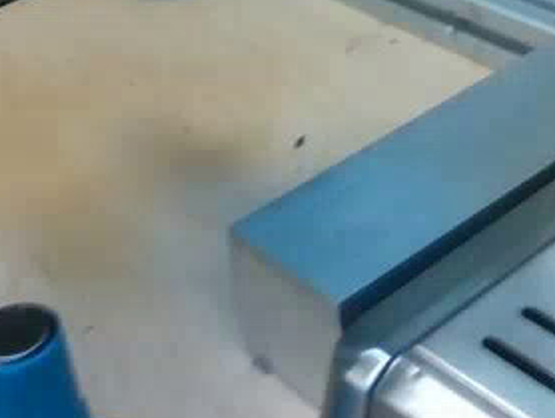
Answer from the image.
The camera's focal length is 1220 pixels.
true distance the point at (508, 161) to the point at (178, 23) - 25 centimeters
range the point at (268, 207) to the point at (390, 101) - 15 centimeters
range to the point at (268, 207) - 37 centimeters
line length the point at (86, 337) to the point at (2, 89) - 18 centimeters
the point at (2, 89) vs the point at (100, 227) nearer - The point at (100, 227)
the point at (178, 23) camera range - 58 centimeters
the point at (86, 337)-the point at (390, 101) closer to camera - The point at (86, 337)
